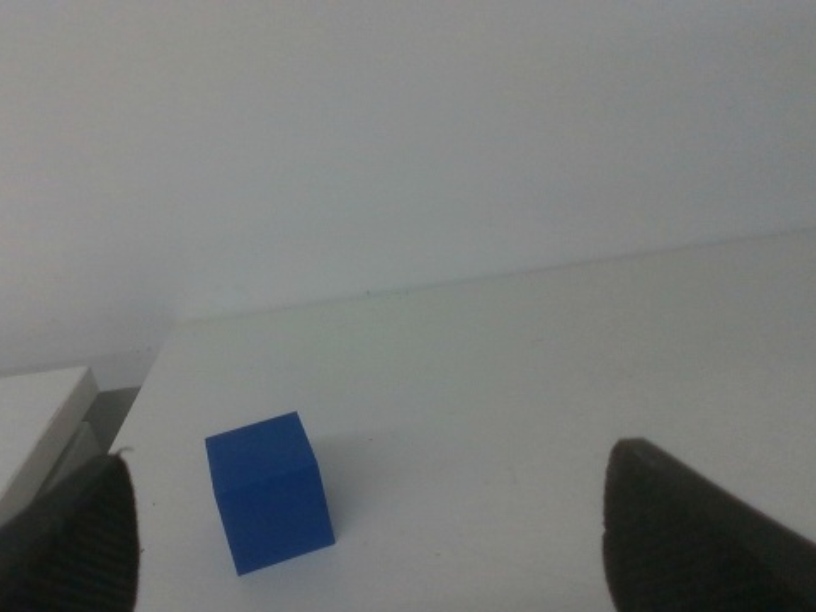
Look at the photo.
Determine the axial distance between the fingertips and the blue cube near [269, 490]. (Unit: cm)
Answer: 20.2
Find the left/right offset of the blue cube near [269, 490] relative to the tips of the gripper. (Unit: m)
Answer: left: 0.040
